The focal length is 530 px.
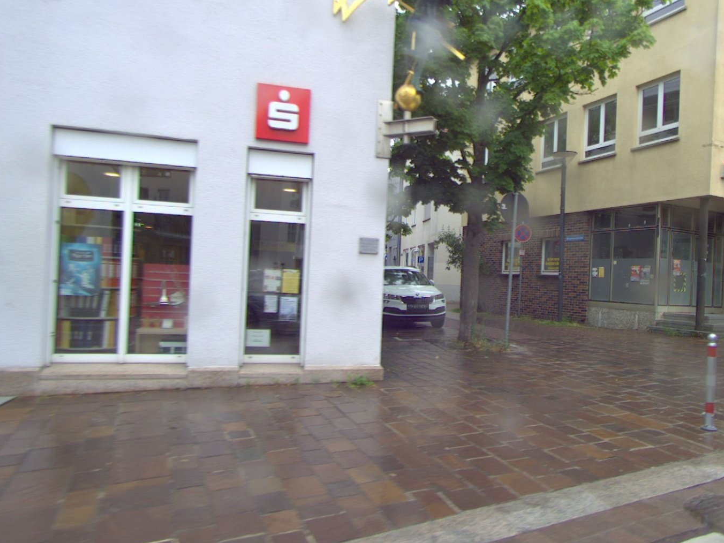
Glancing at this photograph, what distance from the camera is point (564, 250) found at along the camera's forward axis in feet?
57.2

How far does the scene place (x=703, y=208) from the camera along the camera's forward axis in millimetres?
12570

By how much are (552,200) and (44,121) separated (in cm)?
1484

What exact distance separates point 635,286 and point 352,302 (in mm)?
10868

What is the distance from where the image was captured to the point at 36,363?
6179 mm

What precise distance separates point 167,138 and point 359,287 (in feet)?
9.40

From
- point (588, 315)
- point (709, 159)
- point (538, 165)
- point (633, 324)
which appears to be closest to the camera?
point (709, 159)

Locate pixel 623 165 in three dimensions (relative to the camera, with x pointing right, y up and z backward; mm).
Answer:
(7488, 2923, -14568)

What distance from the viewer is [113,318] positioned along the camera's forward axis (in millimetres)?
7026

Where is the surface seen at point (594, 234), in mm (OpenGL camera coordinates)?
(7340, 1102, -16075)

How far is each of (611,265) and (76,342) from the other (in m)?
13.8

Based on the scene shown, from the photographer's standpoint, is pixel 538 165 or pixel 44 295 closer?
pixel 44 295

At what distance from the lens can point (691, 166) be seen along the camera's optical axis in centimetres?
1261

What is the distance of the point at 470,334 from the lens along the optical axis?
10.2 m

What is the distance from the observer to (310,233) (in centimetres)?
678

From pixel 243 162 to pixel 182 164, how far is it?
28.0 inches

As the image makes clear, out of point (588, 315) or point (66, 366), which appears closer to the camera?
point (66, 366)

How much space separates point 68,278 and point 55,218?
26.7 inches

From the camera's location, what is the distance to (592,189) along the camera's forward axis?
51.1 feet

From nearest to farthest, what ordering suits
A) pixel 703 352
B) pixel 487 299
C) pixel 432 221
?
pixel 703 352 → pixel 487 299 → pixel 432 221

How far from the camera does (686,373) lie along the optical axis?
499 centimetres

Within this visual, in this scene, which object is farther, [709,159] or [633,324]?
[633,324]

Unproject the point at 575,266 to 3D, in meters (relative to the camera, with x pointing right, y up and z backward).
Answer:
(6.80, 0.15, -16.31)
